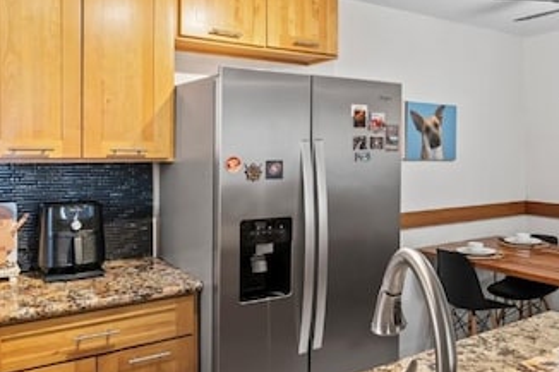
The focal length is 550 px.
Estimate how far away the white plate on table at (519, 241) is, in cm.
398.3
